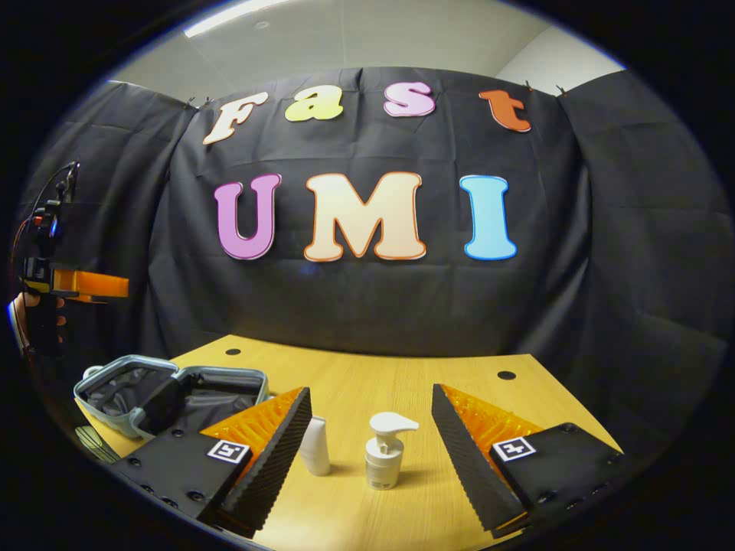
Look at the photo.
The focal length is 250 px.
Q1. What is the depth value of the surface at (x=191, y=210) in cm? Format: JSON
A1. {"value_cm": 76.9}

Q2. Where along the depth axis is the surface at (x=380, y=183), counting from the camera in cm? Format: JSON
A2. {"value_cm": 71.9}

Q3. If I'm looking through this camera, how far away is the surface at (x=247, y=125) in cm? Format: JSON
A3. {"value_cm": 74.9}

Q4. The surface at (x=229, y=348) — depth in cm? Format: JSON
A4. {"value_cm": 72.4}

